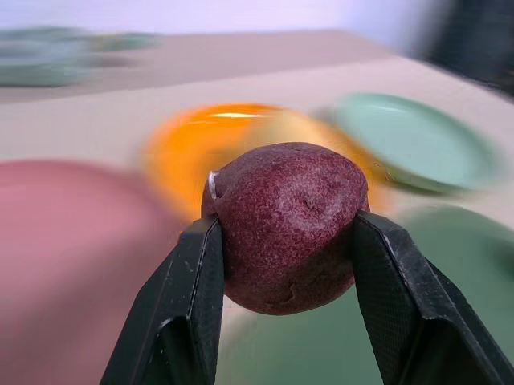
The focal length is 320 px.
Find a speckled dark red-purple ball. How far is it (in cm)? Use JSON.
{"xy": [284, 224], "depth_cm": 8.7}
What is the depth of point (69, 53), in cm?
38.1
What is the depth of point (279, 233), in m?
0.087
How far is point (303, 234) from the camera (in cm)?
8.7
